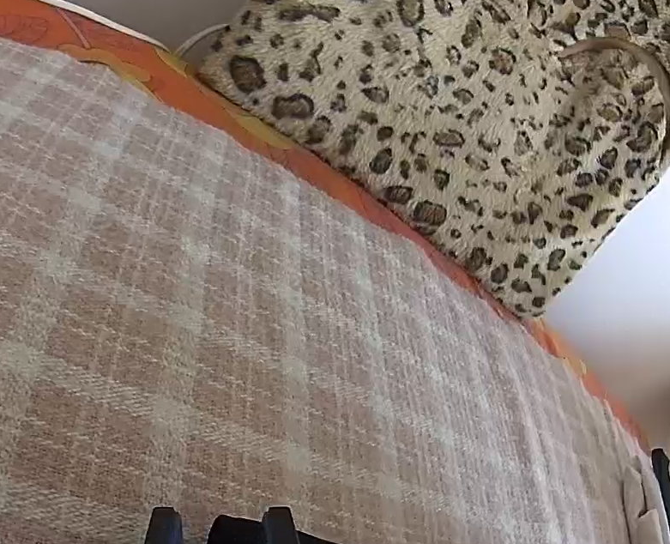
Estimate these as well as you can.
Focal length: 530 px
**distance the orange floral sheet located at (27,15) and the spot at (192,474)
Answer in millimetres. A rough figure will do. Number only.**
280

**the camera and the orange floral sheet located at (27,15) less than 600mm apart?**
Yep

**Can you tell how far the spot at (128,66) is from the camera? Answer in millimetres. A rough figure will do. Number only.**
281

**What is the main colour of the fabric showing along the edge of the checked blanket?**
Orange

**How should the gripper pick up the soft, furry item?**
Pinch a fold or edge gently

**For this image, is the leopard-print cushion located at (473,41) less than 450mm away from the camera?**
Yep

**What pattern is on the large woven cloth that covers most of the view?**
A plaid check

